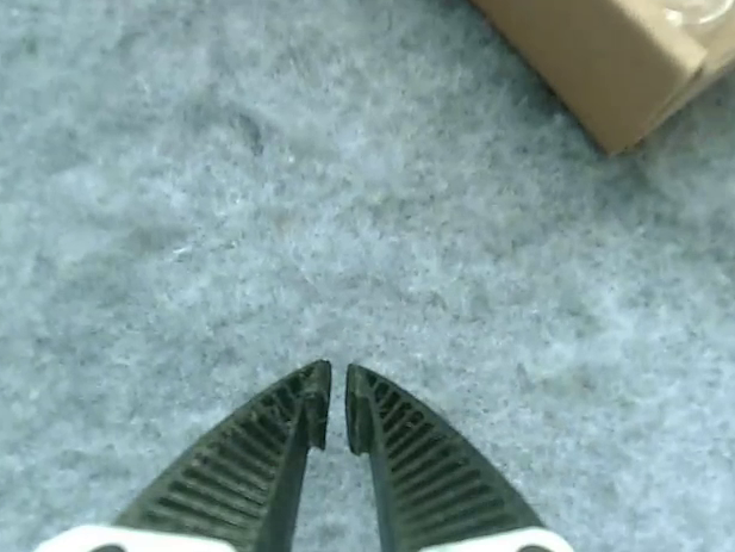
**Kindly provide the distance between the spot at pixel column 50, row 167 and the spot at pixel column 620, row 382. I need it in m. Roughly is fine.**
Looks like 0.16m.

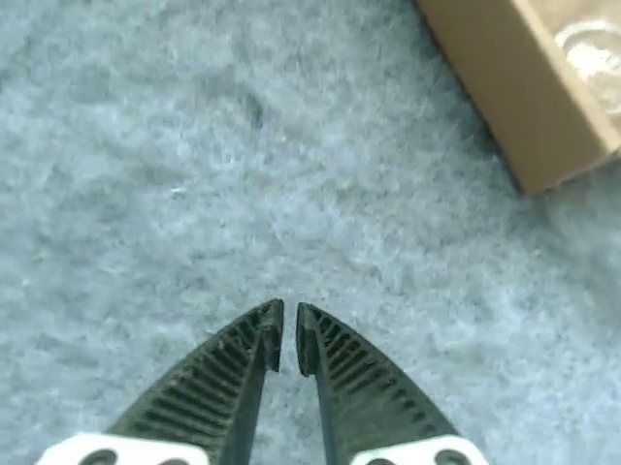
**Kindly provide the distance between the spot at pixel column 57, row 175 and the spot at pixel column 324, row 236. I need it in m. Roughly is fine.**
Looks like 0.09m.

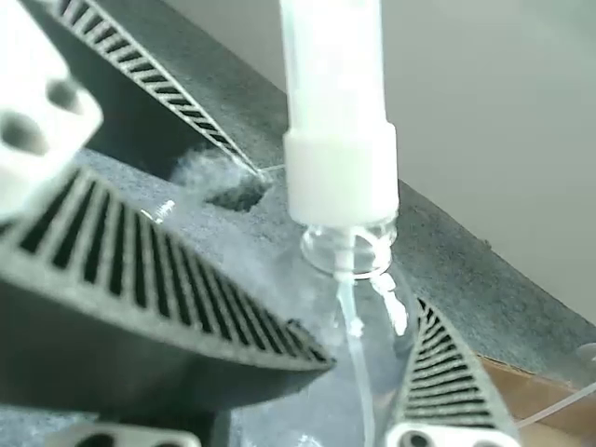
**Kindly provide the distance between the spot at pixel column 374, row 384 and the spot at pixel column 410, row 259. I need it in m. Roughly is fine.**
Looks like 0.29m.

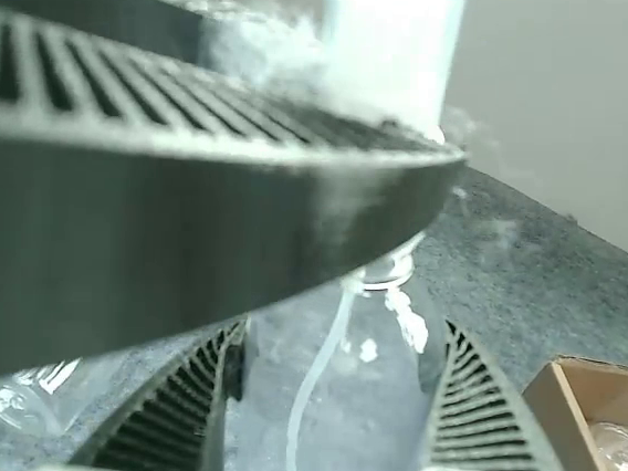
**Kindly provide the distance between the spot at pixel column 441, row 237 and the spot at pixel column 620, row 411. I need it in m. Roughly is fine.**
Looks like 0.15m.

